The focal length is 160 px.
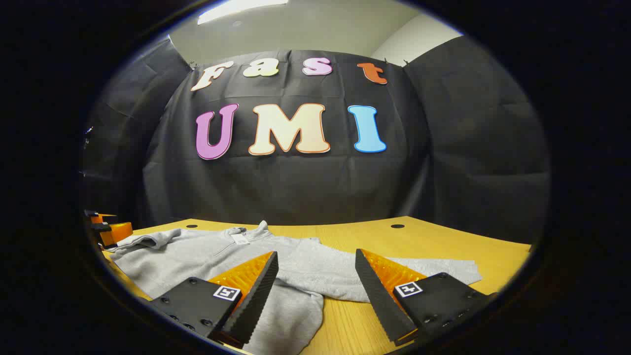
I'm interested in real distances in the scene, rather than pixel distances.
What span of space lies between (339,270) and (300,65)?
1.174 meters

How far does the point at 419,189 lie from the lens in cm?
76.4

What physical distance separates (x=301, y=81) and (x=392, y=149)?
0.683m

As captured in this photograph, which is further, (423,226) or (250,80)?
(250,80)

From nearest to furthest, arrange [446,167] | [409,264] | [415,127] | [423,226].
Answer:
[409,264], [423,226], [446,167], [415,127]

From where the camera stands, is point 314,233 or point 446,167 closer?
point 314,233

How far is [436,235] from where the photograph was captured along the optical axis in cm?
38.3

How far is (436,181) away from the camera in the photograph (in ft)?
2.426

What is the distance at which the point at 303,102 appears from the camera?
0.732 m

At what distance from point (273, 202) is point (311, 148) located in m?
0.331

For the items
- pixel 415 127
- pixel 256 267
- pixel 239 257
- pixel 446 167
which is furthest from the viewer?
pixel 415 127

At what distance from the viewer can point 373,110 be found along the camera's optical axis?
2.515ft

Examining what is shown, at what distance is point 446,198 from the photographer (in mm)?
657

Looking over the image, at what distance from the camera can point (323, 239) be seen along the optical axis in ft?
1.571

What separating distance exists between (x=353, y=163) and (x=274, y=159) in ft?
1.218

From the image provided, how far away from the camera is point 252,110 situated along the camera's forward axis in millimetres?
691

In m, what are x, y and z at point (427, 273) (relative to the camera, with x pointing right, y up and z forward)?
(0.208, -0.192, 0.186)

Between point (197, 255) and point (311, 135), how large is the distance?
69.1 cm

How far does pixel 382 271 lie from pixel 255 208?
678mm

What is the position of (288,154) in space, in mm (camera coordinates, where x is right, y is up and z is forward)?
(-125, 141, 699)

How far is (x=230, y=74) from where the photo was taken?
2.202ft

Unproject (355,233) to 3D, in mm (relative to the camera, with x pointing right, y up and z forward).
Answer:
(144, -210, 527)

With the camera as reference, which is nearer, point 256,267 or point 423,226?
point 256,267
